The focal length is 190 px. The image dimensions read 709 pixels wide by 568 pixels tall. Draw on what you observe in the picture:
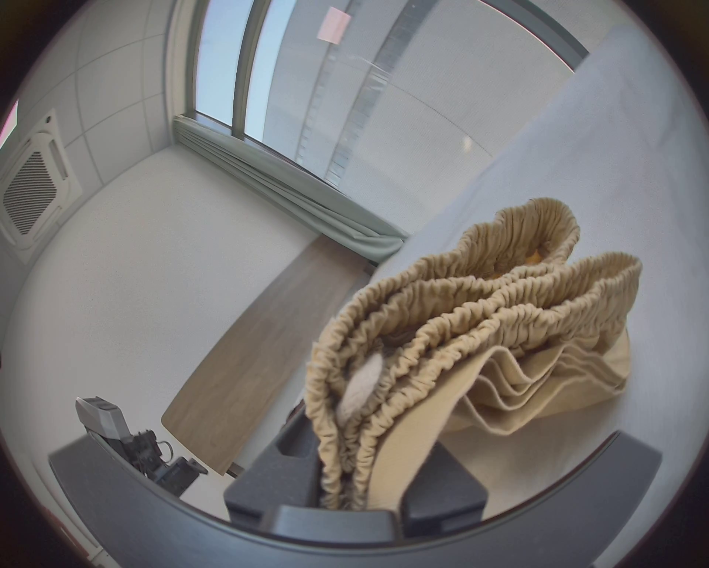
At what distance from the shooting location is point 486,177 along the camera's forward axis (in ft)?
1.728

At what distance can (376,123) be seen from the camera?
2.663 feet

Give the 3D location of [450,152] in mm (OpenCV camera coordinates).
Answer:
(473, -644, 754)

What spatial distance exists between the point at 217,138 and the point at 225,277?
44.28 inches

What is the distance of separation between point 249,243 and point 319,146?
2.488ft

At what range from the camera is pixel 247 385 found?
0.759m

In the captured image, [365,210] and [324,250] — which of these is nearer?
[365,210]

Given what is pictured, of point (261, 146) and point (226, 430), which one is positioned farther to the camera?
point (261, 146)

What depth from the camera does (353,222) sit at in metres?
1.135

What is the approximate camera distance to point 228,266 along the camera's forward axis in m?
1.015

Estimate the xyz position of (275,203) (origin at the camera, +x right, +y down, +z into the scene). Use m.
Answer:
(-0.572, -0.595, 1.277)

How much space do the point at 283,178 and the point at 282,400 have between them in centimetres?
127.5

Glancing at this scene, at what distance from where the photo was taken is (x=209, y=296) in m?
0.906

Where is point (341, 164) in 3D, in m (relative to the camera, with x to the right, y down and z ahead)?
(-0.073, -0.737, 1.051)

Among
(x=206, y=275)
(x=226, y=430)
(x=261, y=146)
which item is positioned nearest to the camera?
(x=226, y=430)

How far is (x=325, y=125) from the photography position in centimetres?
92.1

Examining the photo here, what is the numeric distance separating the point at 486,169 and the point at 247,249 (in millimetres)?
1312

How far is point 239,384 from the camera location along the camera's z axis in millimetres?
749

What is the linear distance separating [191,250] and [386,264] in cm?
121.2

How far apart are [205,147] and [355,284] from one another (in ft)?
5.509

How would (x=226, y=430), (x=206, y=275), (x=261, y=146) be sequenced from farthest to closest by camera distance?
(x=261, y=146)
(x=206, y=275)
(x=226, y=430)

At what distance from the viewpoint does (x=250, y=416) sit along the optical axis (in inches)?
27.58

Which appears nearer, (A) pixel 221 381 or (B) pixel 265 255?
(A) pixel 221 381
